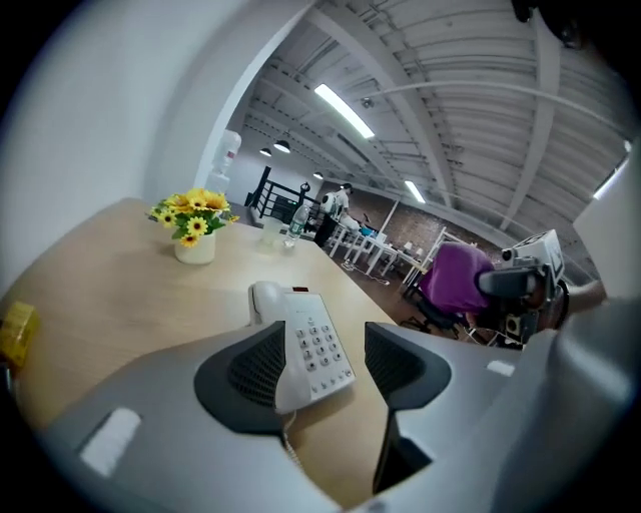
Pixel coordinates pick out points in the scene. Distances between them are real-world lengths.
* **the point at (260, 246) ↔ the point at (405, 316) distance:** 2.85 m
* **the point at (411, 159) distance from viewpoint:** 3.02 m
* **the telephone at (311, 346) depth:** 0.23 m
* **the point at (392, 215) depth value:** 4.96 m
